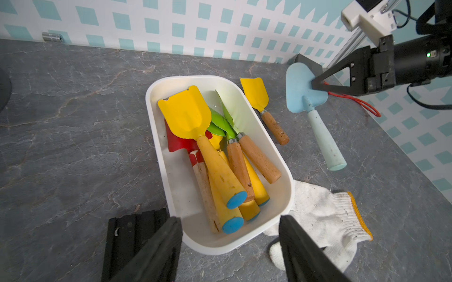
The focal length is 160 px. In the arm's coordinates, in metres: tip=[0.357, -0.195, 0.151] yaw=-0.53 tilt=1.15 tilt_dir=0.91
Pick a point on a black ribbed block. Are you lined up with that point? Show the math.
Black ribbed block: pixel (132, 234)
Spot straight below the gripper: (206, 241)
Gap right in the picture ~ -0.075 m
Gap up in the picture ~ 0.008 m
Picture right, in the arm's axes = (cos(yaw), sin(yaw)) = (cos(-0.53), sin(-0.53)) = (0.863, -0.506)
Picture up, in the arm's axes = (-sin(yaw), cos(yaw)) = (0.506, 0.863)
Move = gap right * picture right + gap up * picture up = -0.075 * (0.863, -0.506) + 0.008 * (0.506, 0.863) = (-0.061, 0.045) m
Goal = tip + move = (0.357, -0.195) + (-0.061, 0.045) = (0.296, -0.150) m
Length of the move = sqrt((-0.061)**2 + 0.045**2) = 0.076 m
Lined up (within 0.02 m)? 0.076 >= 0.02, so no
